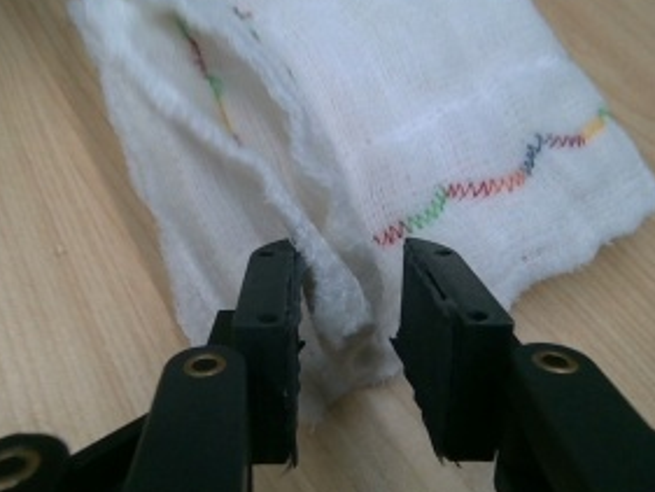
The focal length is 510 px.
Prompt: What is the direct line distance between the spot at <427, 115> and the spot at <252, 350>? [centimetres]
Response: 9.3 cm.

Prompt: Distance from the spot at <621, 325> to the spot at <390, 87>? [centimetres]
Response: 9.2 cm.

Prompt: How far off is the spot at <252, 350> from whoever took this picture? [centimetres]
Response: 7.1 cm.

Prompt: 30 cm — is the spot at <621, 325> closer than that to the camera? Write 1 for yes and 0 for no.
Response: 1

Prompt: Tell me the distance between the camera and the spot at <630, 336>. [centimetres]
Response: 14.2 cm.

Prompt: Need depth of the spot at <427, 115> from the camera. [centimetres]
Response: 13.9 cm.

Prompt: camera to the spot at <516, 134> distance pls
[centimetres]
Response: 14.4 cm.

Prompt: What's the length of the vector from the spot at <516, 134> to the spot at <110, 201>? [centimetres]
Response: 11.4 cm.

